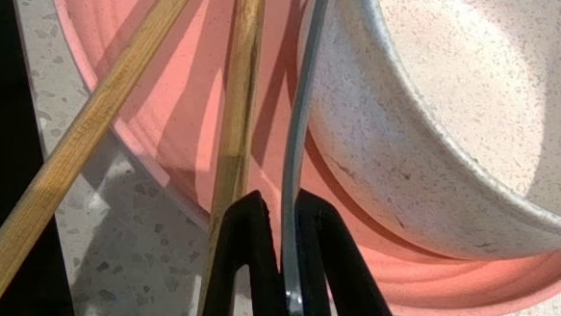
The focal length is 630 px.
Prompt: Tell me by how much the spot at <510, 23> is farther from the camera than the spot at <122, 238>. Answer in centimeters.
Response: 5.9 cm

Prompt: What's the camera's distance to the spot at <89, 67>, in centimeters?
Response: 15.3 cm

Prompt: What's the distance to the spot at <275, 39> from the camera position, in centimeters?
Response: 20.1 cm

Prompt: What's the depth of the spot at <446, 203> in this frame, in centimeters?
Response: 15.0 cm

Prompt: Tell me the distance between the spot at <89, 67> and the spot at <510, 23>. Answer in centimeters.
Response: 14.3 cm

Prompt: Please tell me the depth of the spot at <431, 207> as seen from the camera. Answer in centimeters.
Response: 15.4 cm

